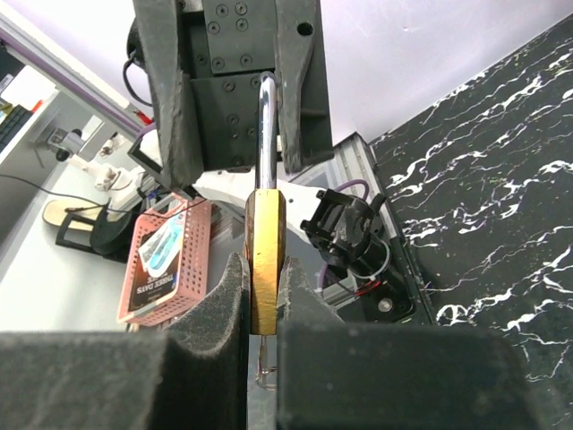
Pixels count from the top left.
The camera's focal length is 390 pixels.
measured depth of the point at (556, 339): 0.378 metres
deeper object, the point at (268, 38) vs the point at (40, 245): the point at (40, 245)
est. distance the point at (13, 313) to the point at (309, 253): 1.996 metres
